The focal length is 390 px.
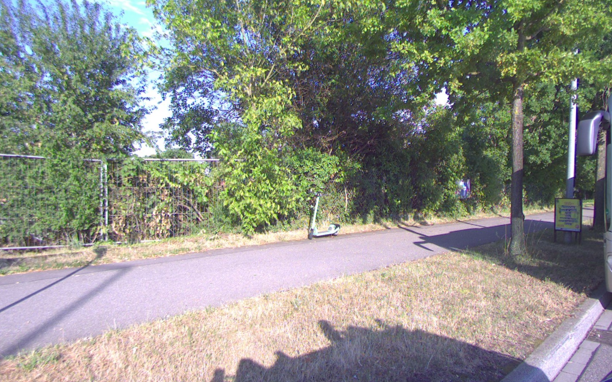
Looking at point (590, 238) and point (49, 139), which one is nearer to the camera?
point (49, 139)

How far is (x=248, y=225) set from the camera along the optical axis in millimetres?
8571

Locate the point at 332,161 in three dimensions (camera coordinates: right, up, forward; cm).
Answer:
(78, 84, 1123)

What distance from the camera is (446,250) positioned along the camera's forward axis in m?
8.71

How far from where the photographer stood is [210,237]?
326 inches

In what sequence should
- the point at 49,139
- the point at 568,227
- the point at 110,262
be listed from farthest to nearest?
1. the point at 568,227
2. the point at 49,139
3. the point at 110,262

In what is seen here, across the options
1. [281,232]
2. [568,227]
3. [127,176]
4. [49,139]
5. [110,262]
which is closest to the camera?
[110,262]

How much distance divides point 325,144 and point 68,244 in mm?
7087

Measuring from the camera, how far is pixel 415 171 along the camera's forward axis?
15.2 meters

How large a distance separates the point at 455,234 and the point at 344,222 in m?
3.25

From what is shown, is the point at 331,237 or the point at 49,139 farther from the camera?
the point at 331,237

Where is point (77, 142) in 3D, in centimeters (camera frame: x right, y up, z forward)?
(-490, 101, 818)

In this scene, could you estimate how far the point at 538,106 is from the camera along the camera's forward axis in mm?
13030

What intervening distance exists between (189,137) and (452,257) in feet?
24.6

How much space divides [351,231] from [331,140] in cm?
286

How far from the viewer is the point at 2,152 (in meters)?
7.70

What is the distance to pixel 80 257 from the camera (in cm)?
636

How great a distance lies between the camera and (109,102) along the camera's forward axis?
8351mm

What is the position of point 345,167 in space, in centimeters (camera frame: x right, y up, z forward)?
(119, 68, 1150)

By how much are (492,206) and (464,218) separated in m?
5.18

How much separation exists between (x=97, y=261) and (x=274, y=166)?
154 inches

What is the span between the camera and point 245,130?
9.01 meters
